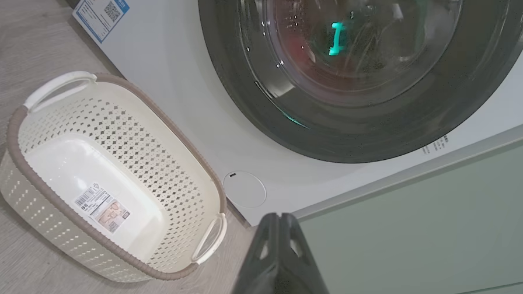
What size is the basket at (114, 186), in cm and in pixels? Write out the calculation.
Physical size ≈ 30.8 cm
Edge pixels: (27, 99), (195, 267)
Size in the image = √((195 − 27)² + (267 − 99)²) = 238 px
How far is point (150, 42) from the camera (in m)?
0.56
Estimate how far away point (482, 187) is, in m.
0.57
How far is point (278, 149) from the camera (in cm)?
62.6
